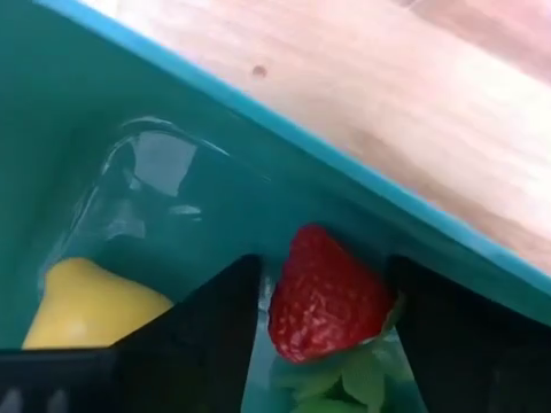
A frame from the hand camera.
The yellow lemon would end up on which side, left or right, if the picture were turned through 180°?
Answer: right
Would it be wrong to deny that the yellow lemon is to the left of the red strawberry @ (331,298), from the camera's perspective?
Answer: yes
